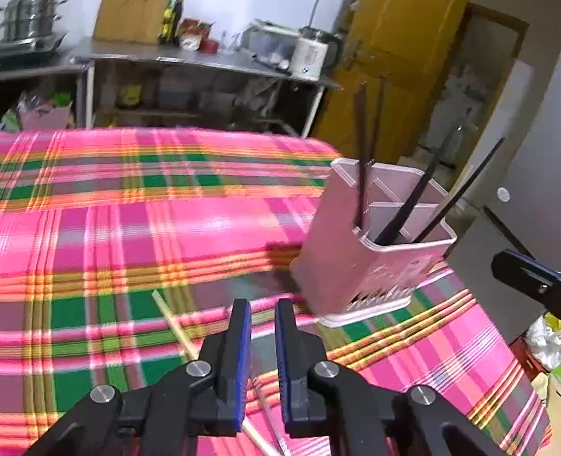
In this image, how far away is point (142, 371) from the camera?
217 millimetres

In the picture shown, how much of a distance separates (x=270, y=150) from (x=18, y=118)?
1040 mm

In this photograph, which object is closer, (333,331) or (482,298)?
(333,331)

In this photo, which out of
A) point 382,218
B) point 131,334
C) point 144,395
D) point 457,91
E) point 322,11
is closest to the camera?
point 144,395

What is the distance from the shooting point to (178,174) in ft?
1.446

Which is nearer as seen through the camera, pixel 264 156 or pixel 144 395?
pixel 144 395

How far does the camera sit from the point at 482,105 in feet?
10.740

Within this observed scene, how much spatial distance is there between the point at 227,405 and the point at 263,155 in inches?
21.56

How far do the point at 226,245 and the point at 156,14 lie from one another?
53.51 inches

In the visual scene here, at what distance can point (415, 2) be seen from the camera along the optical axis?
1.269 meters

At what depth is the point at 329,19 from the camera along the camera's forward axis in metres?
1.552

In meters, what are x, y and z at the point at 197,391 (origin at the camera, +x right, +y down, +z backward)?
(-0.021, 0.043, -0.072)

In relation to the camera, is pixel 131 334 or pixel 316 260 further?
pixel 316 260

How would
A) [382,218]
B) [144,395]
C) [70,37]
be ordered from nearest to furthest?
1. [144,395]
2. [382,218]
3. [70,37]

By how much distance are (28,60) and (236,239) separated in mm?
1111

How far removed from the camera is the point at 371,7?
48.22 inches

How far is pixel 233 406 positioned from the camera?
0.230 ft

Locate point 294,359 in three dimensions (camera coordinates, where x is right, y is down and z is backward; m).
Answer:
(0.004, 0.037, -0.083)

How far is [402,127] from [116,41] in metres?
1.794

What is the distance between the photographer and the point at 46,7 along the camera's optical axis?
71.3cm

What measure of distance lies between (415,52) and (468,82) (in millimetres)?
2324

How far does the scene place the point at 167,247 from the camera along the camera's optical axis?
32.9cm

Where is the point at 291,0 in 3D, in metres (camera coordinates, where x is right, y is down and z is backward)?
(0.077, -1.253, -1.386)
